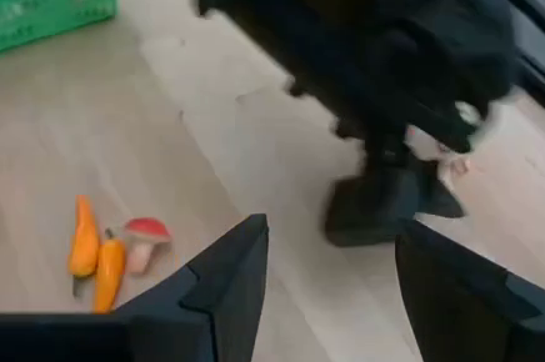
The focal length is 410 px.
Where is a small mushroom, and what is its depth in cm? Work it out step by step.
Position in the image: (146, 230)
Edge pixels: (146, 217), (149, 262)
Apparent span = sqrt((149 - 146)^2 + (262 - 217)^2) = 45 px
Physical span: about 2.9 cm
Distance = focal length * physical span / apparent span = 410 * 2.9 / 45 = 26.4 cm
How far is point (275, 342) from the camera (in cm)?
24.9
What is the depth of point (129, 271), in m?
0.258
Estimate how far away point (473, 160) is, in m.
0.342
